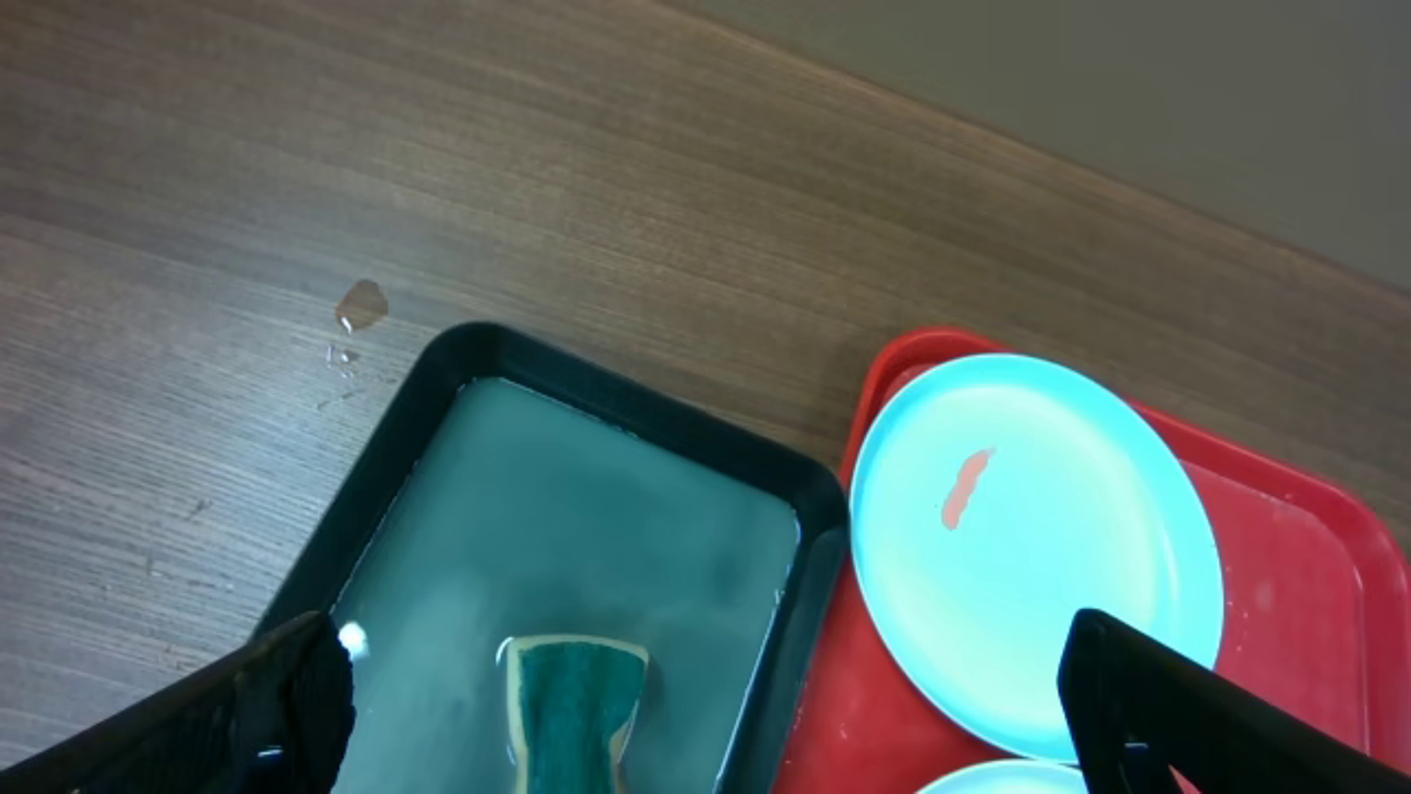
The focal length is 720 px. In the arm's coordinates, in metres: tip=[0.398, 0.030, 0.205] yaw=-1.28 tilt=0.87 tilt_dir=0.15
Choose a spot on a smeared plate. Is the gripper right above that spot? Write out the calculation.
Smeared plate: at (1074, 514)
Where the gripper would land: (614, 681)
Error right in the image ≈ 0.223 m
Error up in the image ≈ 0.080 m
Image right, in the arm's axes = (cos(yaw), sin(yaw)) = (cos(-1.28), sin(-1.28)) = (0.287, -0.958)
Image up, in the arm's axes = (-sin(yaw), cos(yaw)) = (0.958, 0.287)
Move = error right × image right + error up × image up = 0.223 × (0.287, -0.958) + 0.080 × (0.958, 0.287) = (0.141, -0.191) m
Target = tip + move = (0.398, 0.030) + (0.141, -0.191) = (0.539, -0.161) m
Distance to move = √(0.141² + (-0.191)²) = 0.237 m
Lined up (within 0.02 m)? 0.237 ≥ 0.02, so no
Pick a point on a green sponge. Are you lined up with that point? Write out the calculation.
Green sponge: at (576, 673)
Where the gripper would land: (614, 681)
Error right in the image ≈ -0.014 m
Error up in the image ≈ 0.002 m
Image right, in the arm's axes = (cos(yaw), sin(yaw)) = (cos(-1.28), sin(-1.28)) = (0.287, -0.958)
Image up, in the arm's axes = (-sin(yaw), cos(yaw)) = (0.958, 0.287)
Move = error right × image right + error up × image up = -0.014 × (0.287, -0.958) + 0.002 × (0.958, 0.287) = (-0.002, 0.014) m
Target = tip + move = (0.398, 0.030) + (-0.002, 0.014) = (0.396, 0.044) m
Distance to move = √((-0.002)² + 0.014²) = 0.014 m
Lined up (within 0.02 m)? 0.014 < 0.02, so yes
